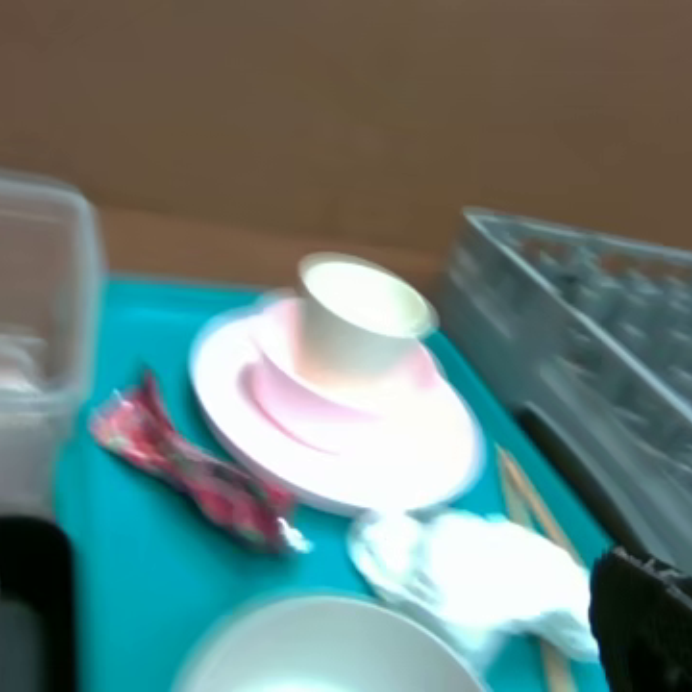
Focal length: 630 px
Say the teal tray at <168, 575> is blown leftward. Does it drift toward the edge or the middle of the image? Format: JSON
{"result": "the edge"}
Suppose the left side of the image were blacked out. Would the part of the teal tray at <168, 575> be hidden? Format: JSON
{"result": "yes"}
